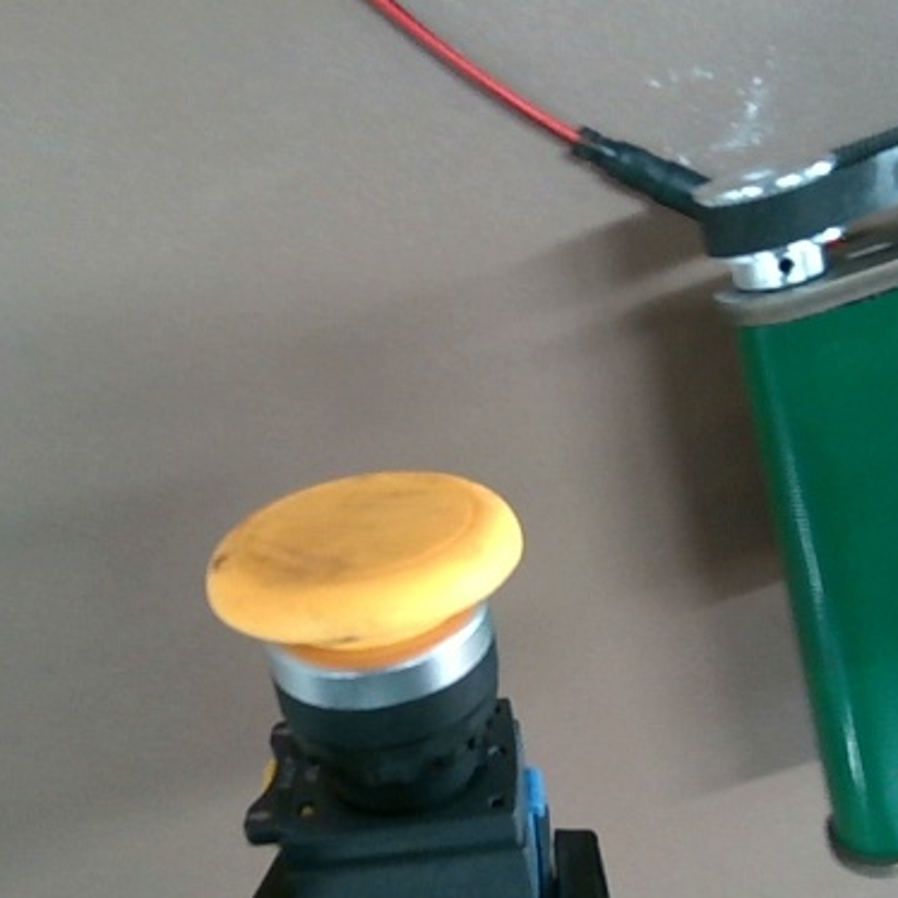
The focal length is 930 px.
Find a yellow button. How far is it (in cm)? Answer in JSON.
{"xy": [366, 563], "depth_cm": 10.7}
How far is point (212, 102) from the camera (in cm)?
21.8
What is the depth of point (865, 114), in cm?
23.6
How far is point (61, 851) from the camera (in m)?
0.295
